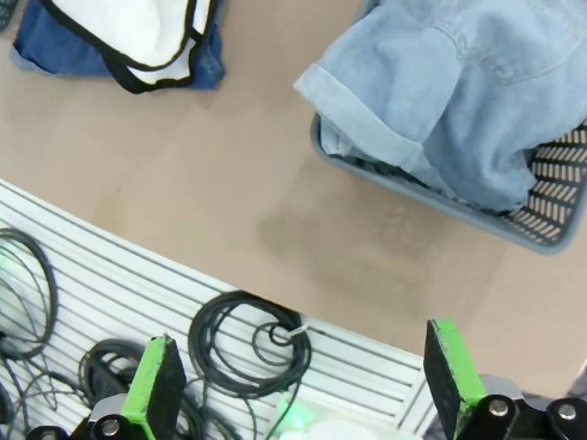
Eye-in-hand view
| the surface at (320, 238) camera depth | 44.5 cm |
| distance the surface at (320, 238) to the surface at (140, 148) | 21.9 cm |
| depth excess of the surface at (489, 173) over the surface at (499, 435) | 26.1 cm |
